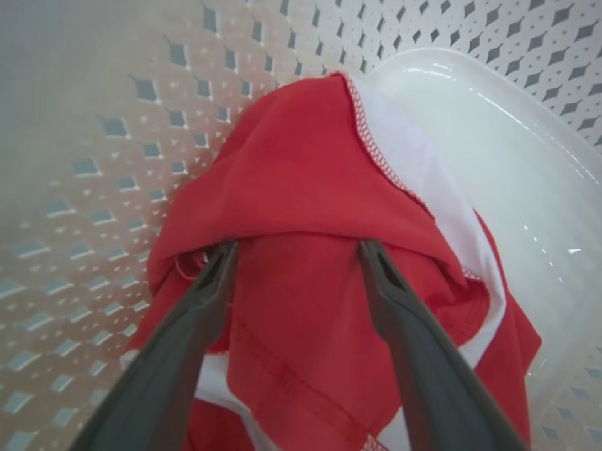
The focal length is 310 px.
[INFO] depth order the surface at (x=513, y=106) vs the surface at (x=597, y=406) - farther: the surface at (x=513, y=106)
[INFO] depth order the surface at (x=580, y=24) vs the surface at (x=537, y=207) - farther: the surface at (x=537, y=207)
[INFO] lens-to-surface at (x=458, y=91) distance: 18.6cm
